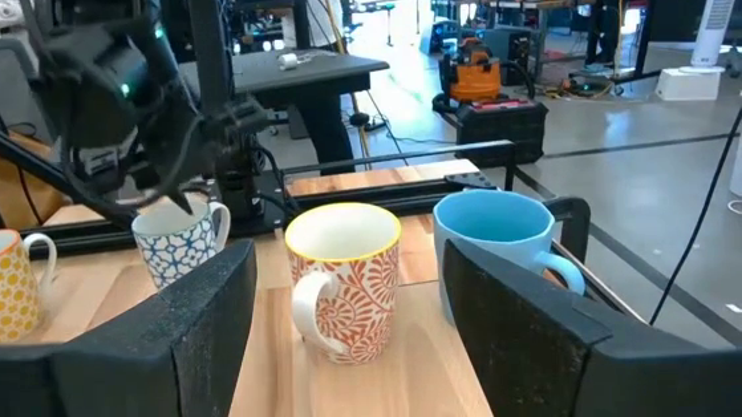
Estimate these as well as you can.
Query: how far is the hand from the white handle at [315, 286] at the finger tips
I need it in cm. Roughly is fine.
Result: 18 cm, roughly.
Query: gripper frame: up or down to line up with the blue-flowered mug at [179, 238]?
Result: Move down.
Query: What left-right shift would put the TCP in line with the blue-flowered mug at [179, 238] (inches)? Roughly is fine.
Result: Probably 6 in left.
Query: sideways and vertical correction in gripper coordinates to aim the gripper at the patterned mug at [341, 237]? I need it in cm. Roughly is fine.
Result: Go 1 cm right and 11 cm down.
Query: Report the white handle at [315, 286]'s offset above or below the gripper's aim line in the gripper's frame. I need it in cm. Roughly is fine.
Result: Go 11 cm down.
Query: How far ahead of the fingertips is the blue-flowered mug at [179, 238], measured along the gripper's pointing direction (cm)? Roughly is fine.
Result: The blue-flowered mug at [179, 238]: 30 cm.
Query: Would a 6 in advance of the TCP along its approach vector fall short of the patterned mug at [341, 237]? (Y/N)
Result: Y
